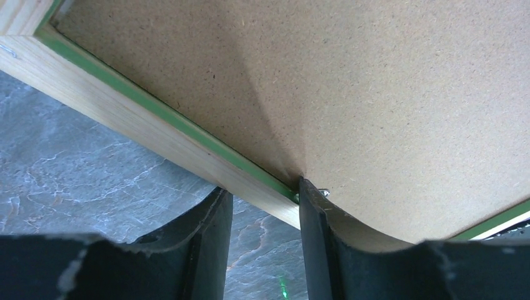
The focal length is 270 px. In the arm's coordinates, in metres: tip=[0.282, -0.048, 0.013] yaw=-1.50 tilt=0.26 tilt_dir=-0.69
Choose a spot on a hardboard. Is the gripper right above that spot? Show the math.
Hardboard: at (365, 94)
Where the gripper would land: (265, 184)
Error right in the picture ≈ 0.049 m
Error up in the picture ≈ 0.049 m
Picture right, in the arm's axes = (cos(yaw), sin(yaw)) = (cos(-1.50), sin(-1.50)) = (0.071, -0.997)
Picture up, in the arm's axes = (-sin(yaw), cos(yaw)) = (0.997, 0.071)
Move = error right · picture right + error up · picture up = 0.049 · (0.071, -0.997) + 0.049 · (0.997, 0.071) = (0.052, -0.045) m
Goal = tip + move = (0.282, -0.048) + (0.052, -0.045) = (0.334, -0.093) m
Distance to move = √(0.052² + (-0.045)²) = 0.069 m
Lined up (within 0.02 m)? 0.069 ≥ 0.02, so no
